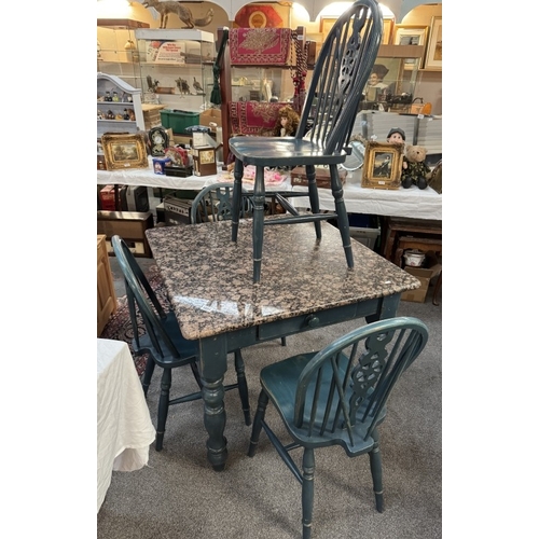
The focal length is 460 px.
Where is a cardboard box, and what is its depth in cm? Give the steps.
Position in the image: (319, 177)
Edge pixels: (290, 176), (345, 178)
Size in pixels = √((345 - 290)² + (178 - 176)²) = 55 px
Real size ≈ 30.7 cm
Distance = focal length × real size / size in pixels = 460 × 30.7 / 55 = 256.8 cm
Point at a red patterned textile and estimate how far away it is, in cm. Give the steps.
Position in the image: (260, 45)
Edge pixels: (230, 46), (289, 45)
Size in pixels = √((289 - 230)² + (46 - 45)²) = 59 px
Real size ≈ 33.2 cm
Distance = focal length × real size / size in pixels = 460 × 33.2 / 59 = 258.8 cm
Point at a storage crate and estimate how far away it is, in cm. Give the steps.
Position in the image: (179, 120)
Edge pixels: (161, 119), (197, 120)
Size in pixels = √((197 - 161)² + (120 - 119)²) = 36 px
Real size ≈ 23.8 cm
Distance = focal length × real size / size in pixels = 460 × 23.8 / 36 = 304.1 cm
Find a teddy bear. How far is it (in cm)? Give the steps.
Position in the image: (415, 167)
Edge pixels: (413, 144), (415, 184)
Size in pixels = √((415 - 413)² + (184 - 144)²) = 40 px
Real size ≈ 22.6 cm
Distance = focal length × real size / size in pixels = 460 × 22.6 / 40 = 259.9 cm
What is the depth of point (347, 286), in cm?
165.1
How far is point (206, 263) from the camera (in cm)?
173.8
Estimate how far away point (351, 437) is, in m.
1.497
